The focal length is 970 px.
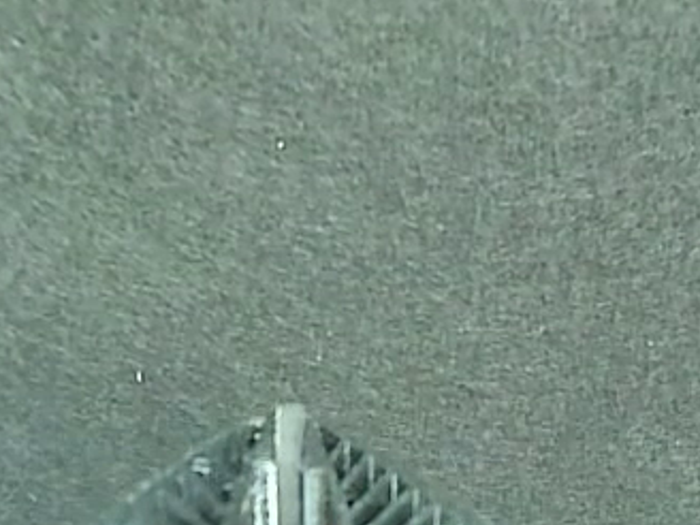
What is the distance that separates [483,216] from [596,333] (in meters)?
0.032

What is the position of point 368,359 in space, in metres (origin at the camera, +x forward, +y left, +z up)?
(0.184, -0.003, -0.018)

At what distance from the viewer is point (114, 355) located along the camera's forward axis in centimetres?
18.3

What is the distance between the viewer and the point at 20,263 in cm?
17.8

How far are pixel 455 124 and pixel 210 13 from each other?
4.6 cm

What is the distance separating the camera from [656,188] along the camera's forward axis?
6.87 inches

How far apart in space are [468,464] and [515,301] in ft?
0.116

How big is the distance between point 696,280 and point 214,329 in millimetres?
91

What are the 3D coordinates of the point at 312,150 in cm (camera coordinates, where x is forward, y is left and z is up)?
(17.1, 0.7, 2.0)

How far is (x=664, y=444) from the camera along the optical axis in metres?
0.191

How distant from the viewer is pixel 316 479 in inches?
4.72

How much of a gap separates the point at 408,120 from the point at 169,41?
0.043m

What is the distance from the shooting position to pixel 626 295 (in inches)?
7.11

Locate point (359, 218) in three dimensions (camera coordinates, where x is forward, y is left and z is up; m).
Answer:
(0.175, -0.002, 0.008)

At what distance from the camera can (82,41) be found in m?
0.166

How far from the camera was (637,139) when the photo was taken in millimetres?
171

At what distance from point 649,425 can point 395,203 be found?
0.223ft

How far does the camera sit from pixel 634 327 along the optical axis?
18.3cm
